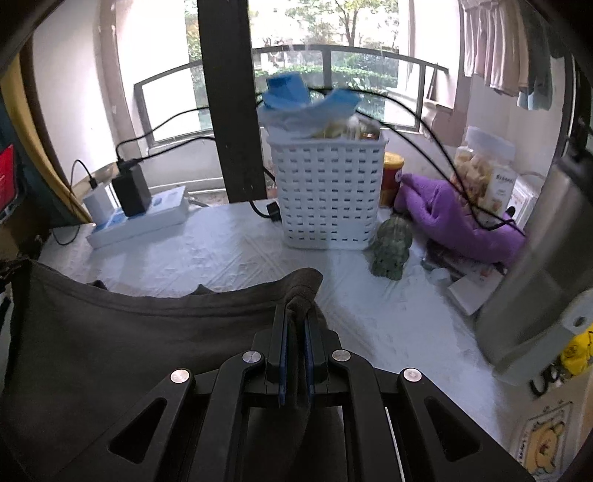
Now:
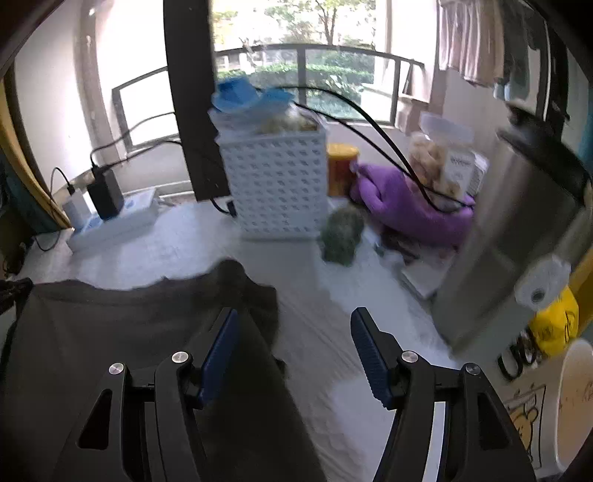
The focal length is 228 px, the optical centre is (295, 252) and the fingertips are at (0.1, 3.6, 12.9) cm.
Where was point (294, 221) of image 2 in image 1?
[343, 231]
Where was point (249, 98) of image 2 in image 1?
[306, 97]
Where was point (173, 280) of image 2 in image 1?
[213, 289]
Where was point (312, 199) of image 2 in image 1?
[365, 209]
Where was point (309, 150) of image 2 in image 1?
[367, 158]
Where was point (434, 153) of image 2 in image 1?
[478, 168]
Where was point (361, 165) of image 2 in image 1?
[405, 175]
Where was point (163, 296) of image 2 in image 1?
[210, 309]
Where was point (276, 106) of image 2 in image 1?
[341, 108]
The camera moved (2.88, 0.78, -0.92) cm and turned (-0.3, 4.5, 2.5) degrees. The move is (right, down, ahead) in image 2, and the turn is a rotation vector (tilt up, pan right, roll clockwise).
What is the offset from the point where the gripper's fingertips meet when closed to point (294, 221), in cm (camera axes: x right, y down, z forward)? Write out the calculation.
Same point in image 1: (343, 231)
Lens distortion: small
Without the rotation = (343, 231) rotated by (0.3, -4.5, -2.5) degrees = (324, 228)
Disparity in x = 324 - 294 = 30 px
Pixels from centre = 324 - 295 = 29 px
Depth = (focal length × move right - pixels from centre × move ahead) / disparity = (228 × 2.88 - 29 × (-0.92)) / 30 = (656.64 - (-26.68)) / 30 = 683.32 / 30 = 22.8 cm
Right of the camera = (x - centre x) × depth / focal length = (294 - 295) × 22.8 / 228 = -0.1 cm
Down from the camera = (y - centre y) × depth / focal length = (221 - 252) × 22.8 / 228 = -3.1 cm
From the fingertips = (right, down, depth) - fingertips = (-0.1, -3.1, 22.8) - (0.1, 3.6, 12.9) = (-0.2, -6.7, 9.9) cm
Would the fingertips close on that exact spot? no
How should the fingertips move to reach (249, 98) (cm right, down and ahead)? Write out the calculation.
Same point in image 1: (306, 97)
Lens distortion: too large to triangulate
Estimated depth ≈ 16.1 cm
Right of the camera ≈ -3.9 cm
Down from the camera ≈ -13.3 cm
From the fingertips = (right, down, depth) - fingertips = (-3.9, -13.3, 16.1) - (0.1, 3.6, 12.9) = (-4.0, -16.9, 3.2) cm
Would the fingertips close on that exact spot? no
